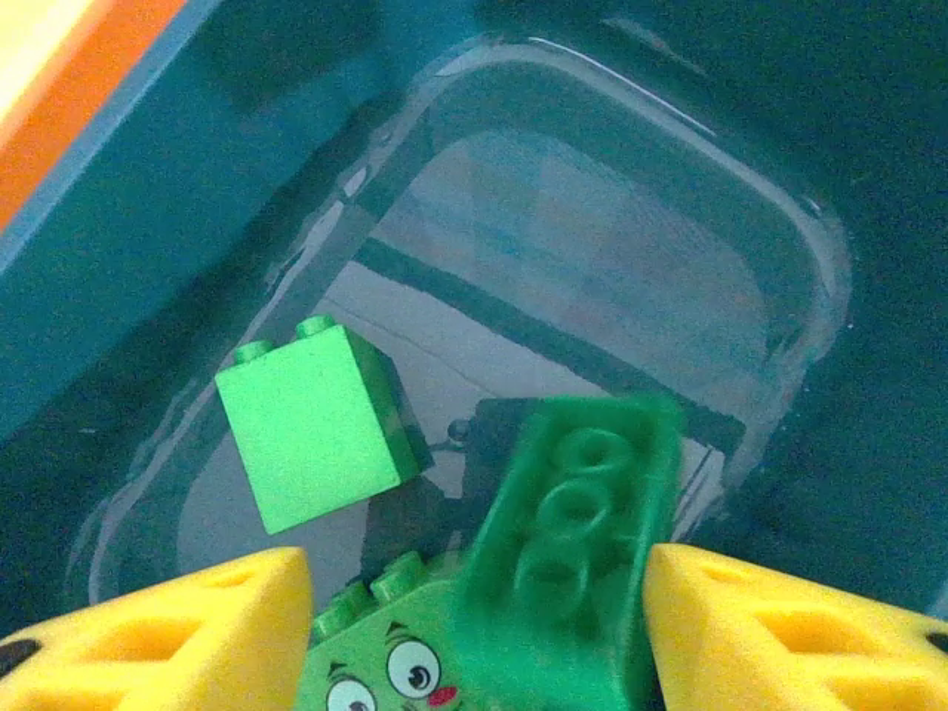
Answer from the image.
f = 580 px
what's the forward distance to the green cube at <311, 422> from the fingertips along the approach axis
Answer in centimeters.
About 4.1 centimeters.
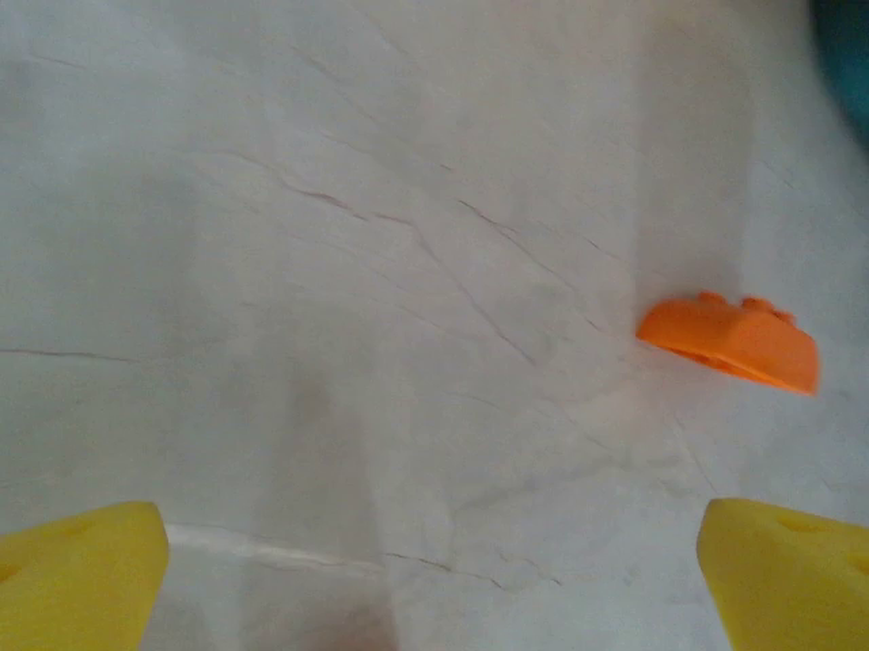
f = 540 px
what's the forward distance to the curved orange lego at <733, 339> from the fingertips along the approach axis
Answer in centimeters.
About 7.2 centimeters.
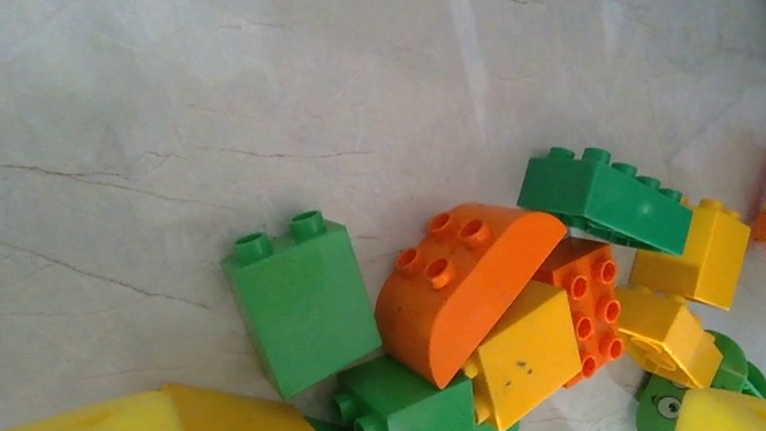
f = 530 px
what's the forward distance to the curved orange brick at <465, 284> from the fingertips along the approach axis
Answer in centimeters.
About 5.6 centimeters.
